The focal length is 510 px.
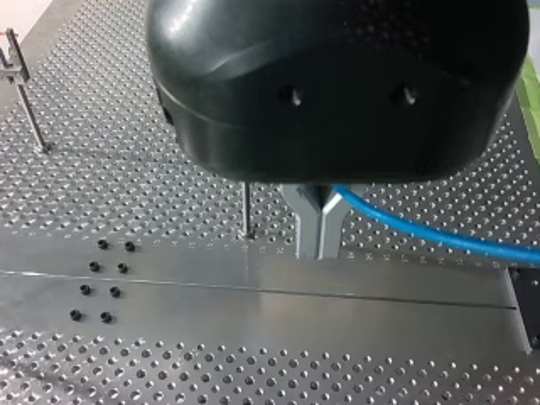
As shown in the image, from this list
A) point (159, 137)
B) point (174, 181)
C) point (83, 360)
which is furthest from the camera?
point (159, 137)

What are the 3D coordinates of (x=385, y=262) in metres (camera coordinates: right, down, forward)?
(0.129, 0.067, 0.567)

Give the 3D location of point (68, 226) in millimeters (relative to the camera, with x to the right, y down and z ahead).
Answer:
(-232, 28, 597)

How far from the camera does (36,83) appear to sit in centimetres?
78.4

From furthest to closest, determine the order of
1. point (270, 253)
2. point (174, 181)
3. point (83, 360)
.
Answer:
point (174, 181), point (270, 253), point (83, 360)

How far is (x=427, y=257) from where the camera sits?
0.572 metres

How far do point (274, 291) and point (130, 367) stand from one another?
0.160 meters

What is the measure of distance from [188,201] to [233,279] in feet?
0.418

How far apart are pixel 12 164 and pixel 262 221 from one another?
331 mm

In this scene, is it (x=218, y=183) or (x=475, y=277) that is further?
(x=218, y=183)

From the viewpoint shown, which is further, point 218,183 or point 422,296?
point 218,183

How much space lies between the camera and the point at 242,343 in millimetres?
499

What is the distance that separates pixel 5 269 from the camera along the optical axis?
1.820 ft

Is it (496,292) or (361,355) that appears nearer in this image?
(361,355)

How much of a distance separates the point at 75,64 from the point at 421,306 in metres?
0.636

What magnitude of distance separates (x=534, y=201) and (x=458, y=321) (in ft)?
0.710

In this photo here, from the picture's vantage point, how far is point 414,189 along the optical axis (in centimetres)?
64.5

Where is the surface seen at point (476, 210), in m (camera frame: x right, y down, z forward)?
(0.252, 0.009, 0.622)

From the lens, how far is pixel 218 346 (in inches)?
19.53

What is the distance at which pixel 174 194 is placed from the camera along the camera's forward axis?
2.079 feet

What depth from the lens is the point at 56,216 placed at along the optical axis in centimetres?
60.7

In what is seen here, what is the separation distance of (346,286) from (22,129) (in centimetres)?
48.8

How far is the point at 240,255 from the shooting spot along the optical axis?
1.883ft
